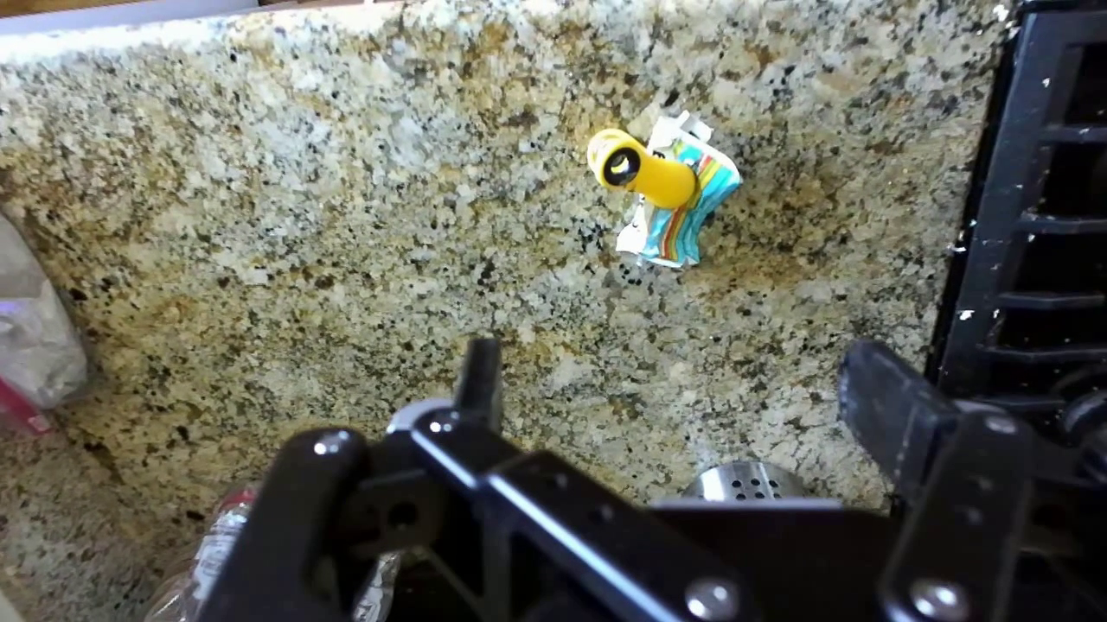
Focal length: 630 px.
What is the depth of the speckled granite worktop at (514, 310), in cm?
48.6
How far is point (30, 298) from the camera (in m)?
0.476
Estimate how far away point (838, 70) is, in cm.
39.9
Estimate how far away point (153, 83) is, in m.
0.416
